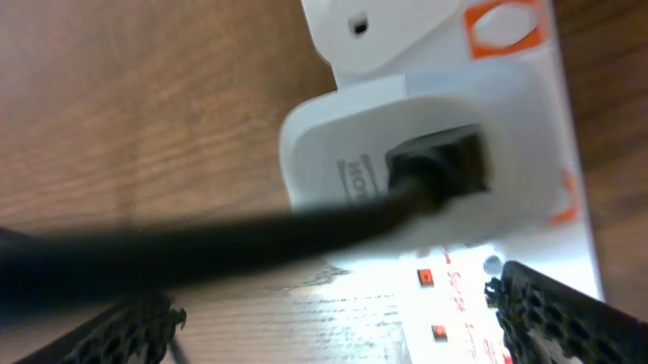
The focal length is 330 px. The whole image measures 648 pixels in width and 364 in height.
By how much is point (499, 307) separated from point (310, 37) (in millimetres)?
119

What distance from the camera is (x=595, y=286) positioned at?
106mm

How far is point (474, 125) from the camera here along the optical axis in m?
0.07

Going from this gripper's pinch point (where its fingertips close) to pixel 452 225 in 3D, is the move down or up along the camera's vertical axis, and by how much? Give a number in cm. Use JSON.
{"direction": "up", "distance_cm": 2.4}

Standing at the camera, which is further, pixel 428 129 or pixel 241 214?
pixel 241 214

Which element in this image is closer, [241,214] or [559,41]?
[559,41]

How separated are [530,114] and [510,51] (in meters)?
0.04

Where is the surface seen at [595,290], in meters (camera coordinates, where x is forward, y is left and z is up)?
(0.106, -0.090, -0.036)

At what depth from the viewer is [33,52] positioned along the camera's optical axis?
0.19 meters

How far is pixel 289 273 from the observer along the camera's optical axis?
0.554 feet

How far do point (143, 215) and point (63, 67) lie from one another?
0.10 meters

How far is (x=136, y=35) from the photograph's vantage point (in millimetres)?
167

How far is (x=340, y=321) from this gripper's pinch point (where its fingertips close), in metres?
0.08

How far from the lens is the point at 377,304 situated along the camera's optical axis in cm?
15.6

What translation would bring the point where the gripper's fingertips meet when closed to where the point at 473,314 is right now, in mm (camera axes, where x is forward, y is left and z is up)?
(20, -54, -13)

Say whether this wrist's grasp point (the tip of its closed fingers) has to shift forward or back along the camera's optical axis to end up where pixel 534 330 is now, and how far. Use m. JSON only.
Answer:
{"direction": "back", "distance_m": 0.025}

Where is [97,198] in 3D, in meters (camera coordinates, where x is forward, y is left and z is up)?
(0.204, 0.140, -0.012)

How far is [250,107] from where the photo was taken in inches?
6.09

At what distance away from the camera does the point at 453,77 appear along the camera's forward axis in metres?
0.08

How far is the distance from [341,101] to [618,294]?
0.421 feet

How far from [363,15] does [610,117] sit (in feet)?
0.29

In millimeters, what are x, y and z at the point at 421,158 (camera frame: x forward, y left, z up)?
(73, -22, 5)

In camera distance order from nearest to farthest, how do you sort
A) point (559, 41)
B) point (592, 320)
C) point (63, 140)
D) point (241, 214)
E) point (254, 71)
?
point (592, 320)
point (559, 41)
point (254, 71)
point (241, 214)
point (63, 140)

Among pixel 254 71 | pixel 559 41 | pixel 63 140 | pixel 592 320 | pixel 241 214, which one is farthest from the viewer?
pixel 63 140

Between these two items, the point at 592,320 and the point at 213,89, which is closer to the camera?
the point at 592,320

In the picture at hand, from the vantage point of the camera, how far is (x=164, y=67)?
16.6 centimetres
